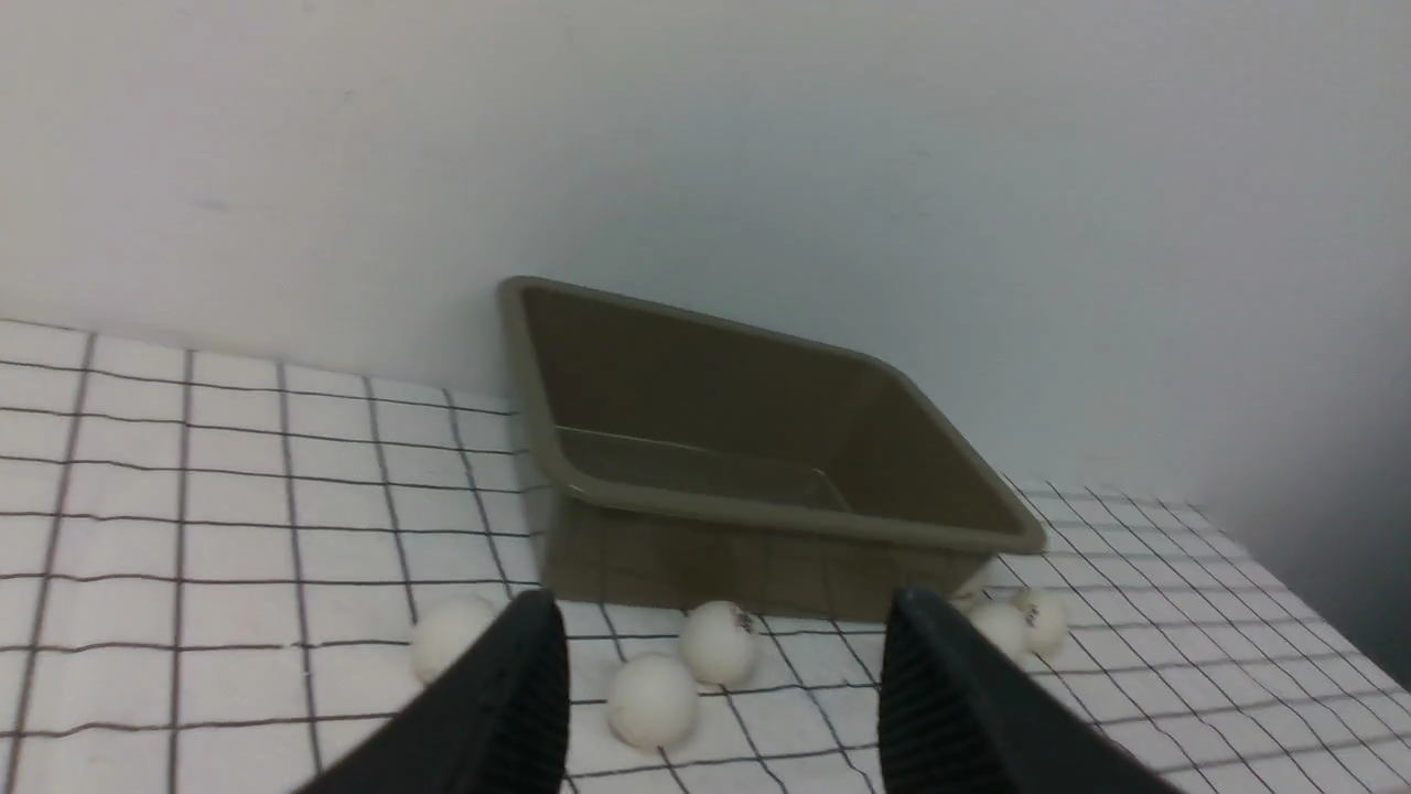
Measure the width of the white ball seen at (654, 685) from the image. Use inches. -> Probably around 1.5 in.
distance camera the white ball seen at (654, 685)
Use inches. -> 17.0 in, roughly.
